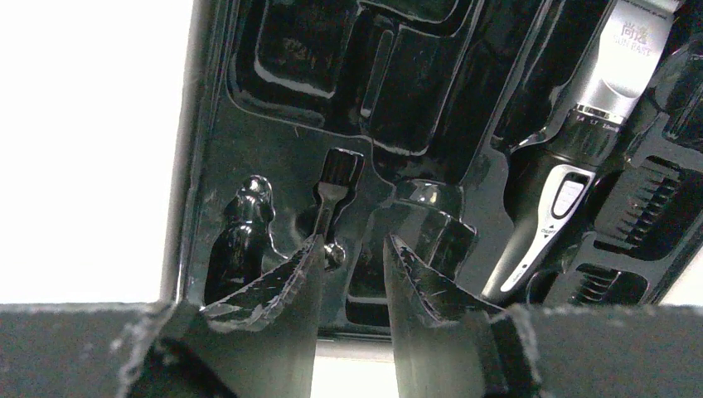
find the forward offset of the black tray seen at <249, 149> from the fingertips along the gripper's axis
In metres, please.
0.015m
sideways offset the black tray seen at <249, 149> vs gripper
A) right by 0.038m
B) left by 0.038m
B)
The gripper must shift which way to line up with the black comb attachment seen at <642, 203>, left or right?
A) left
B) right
B)
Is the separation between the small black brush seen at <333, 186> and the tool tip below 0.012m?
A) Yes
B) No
B)
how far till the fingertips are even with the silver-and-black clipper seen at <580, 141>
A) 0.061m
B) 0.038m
B)
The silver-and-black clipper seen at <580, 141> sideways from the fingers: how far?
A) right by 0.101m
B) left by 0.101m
A)
